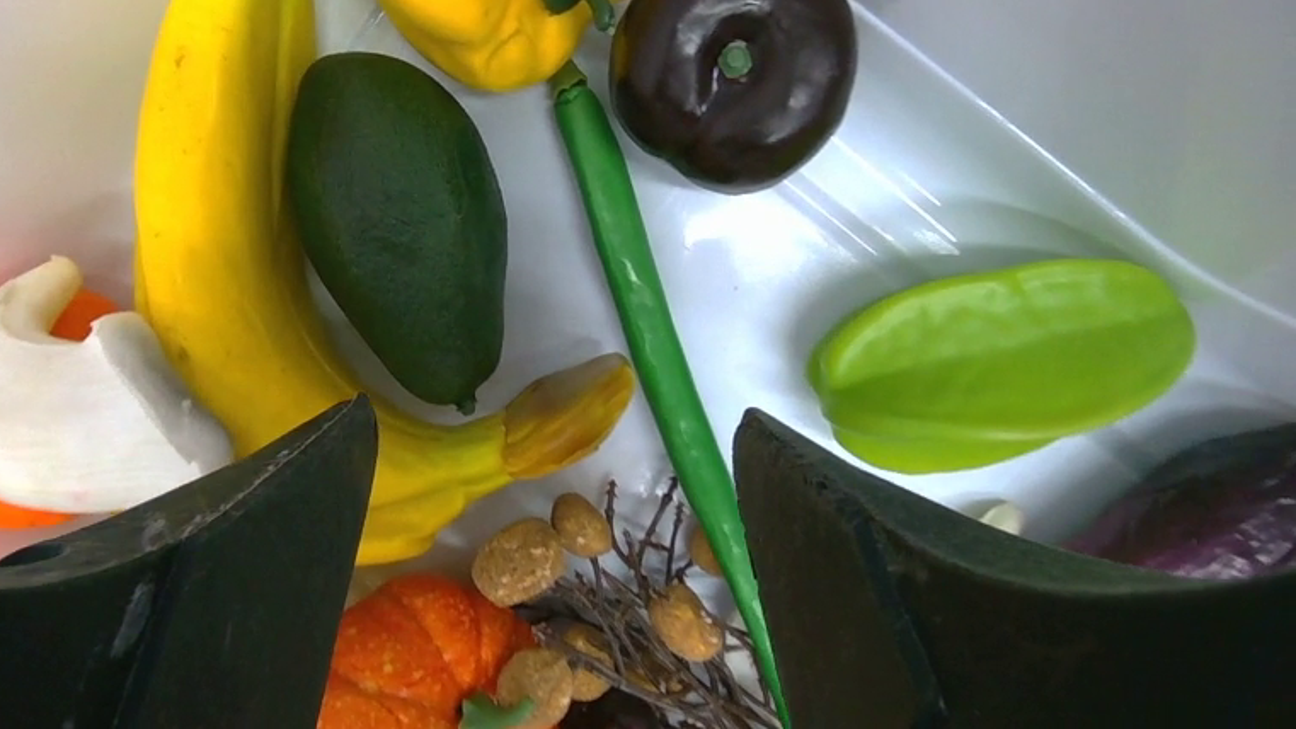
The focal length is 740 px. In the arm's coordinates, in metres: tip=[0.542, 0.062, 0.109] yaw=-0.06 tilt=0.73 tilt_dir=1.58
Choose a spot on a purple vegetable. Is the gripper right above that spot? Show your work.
Purple vegetable: pixel (1203, 523)
Going straight down, the gripper lands at: (576, 346)
Error right in the picture ≈ 0.173 m
Error up in the picture ≈ -0.042 m
Picture right, in the arm's axes = (cos(yaw), sin(yaw)) = (cos(-0.06), sin(-0.06)) = (0.998, -0.060)
Picture up, in the arm's axes = (-sin(yaw), cos(yaw)) = (0.060, 0.998)
Move = error right · picture right + error up · picture up = 0.173 · (0.998, -0.060) + (-0.042) · (0.060, 0.998) = (0.170, -0.052) m
Goal = tip + move = (0.542, 0.062) + (0.170, -0.052) = (0.712, 0.010) m
Length of the move = √(0.170² + (-0.052)²) = 0.178 m
Lined up (within 0.02 m)? 0.178 ≥ 0.02, so no
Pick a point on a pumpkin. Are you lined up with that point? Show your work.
Pumpkin: pixel (426, 644)
Going straight down, the gripper lands at: (576, 346)
Error right in the picture ≈ -0.039 m
Error up in the picture ≈ -0.077 m
Picture right, in the arm's axes = (cos(yaw), sin(yaw)) = (cos(-0.06), sin(-0.06)) = (0.998, -0.060)
Picture up, in the arm's axes = (-sin(yaw), cos(yaw)) = (0.060, 0.998)
Move = error right · picture right + error up · picture up = -0.039 · (0.998, -0.060) + (-0.077) · (0.060, 0.998) = (-0.044, -0.075) m
Goal = tip + move = (0.542, 0.062) + (-0.044, -0.075) = (0.498, -0.013) m
Length of the move = √((-0.044)² + (-0.075)²) = 0.087 m
Lined up (within 0.02 m)? 0.087 ≥ 0.02, so no
